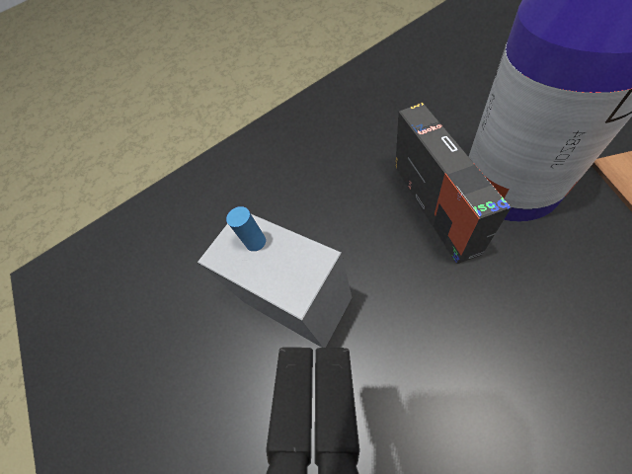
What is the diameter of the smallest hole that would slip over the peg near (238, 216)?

11mm

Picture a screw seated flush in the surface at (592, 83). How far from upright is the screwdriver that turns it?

90°

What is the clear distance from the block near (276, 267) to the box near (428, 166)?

72mm

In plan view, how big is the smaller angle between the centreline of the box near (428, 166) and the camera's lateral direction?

73°

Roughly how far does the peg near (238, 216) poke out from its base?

24mm

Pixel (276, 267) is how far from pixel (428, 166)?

115mm

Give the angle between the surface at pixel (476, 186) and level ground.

0°

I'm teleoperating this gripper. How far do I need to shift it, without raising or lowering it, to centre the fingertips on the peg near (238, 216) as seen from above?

75mm

